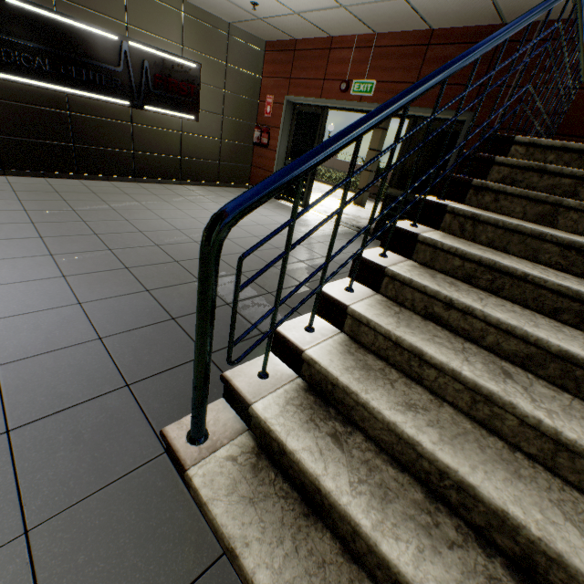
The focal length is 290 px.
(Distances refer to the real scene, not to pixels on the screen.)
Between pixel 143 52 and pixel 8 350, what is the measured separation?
19.6 ft

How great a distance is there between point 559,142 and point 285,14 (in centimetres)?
520

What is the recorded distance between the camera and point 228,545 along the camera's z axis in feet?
3.21

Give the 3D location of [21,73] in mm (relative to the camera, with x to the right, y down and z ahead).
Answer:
(-4090, -3304, 4414)

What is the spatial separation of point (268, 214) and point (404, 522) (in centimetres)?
554

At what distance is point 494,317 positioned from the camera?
4.32 feet

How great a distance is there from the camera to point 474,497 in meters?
0.95

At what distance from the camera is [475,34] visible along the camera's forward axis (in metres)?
4.13

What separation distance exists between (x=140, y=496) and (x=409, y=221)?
217 centimetres

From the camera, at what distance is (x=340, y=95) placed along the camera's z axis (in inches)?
226

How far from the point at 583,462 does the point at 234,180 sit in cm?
810

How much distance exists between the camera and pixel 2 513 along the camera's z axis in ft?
3.51

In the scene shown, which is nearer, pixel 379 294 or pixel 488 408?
pixel 488 408

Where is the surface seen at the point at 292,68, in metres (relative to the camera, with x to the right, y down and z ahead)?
(0.01, -4.90, 6.41)

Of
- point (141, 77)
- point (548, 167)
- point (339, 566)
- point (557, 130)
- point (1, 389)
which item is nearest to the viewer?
point (339, 566)

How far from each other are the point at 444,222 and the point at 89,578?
2395 mm

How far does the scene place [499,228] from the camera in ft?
5.67

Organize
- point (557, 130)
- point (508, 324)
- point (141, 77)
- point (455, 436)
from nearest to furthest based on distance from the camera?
point (455, 436), point (508, 324), point (557, 130), point (141, 77)

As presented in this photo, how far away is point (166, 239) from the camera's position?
371cm

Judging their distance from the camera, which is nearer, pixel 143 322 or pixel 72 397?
pixel 72 397

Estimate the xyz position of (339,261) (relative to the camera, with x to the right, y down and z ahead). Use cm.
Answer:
(70, -44, 425)

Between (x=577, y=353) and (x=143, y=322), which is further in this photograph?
(x=143, y=322)

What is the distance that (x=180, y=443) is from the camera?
1.25m
